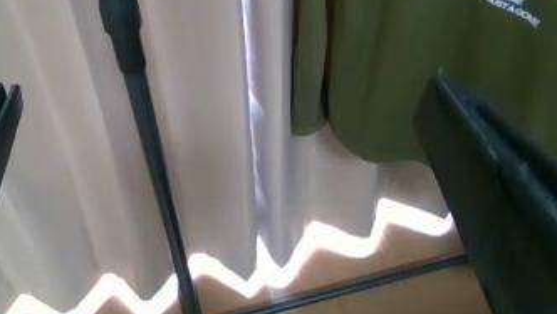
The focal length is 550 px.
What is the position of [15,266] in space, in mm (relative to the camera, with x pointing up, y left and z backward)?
(-207, 492, -976)

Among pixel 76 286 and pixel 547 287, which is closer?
pixel 547 287

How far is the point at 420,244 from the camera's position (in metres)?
1.206

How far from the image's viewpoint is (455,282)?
116.8 centimetres

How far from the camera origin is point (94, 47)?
2.152ft

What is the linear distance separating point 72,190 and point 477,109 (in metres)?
0.844

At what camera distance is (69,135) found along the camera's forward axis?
806 mm

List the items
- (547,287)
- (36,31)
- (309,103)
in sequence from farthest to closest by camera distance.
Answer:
(309,103)
(36,31)
(547,287)

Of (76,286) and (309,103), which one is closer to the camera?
(309,103)

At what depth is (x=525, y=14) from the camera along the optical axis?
0.546 metres

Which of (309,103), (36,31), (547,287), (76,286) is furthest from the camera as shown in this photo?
(76,286)

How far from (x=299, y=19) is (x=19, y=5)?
1.161ft

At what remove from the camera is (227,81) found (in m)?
0.773

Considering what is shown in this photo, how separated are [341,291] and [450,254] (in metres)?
0.235

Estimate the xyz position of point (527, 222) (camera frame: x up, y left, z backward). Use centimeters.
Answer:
(-1.3, -5.0, -12.5)

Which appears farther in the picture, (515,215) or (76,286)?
(76,286)

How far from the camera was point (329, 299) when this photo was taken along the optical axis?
114.2cm

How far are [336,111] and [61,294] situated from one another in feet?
2.095

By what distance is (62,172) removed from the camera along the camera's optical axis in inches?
33.46

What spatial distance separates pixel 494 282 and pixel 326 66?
662 millimetres

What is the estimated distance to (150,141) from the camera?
1.883ft

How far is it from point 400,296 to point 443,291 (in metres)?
0.084

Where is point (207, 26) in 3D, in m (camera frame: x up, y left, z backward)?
(0.171, 0.094, -0.703)
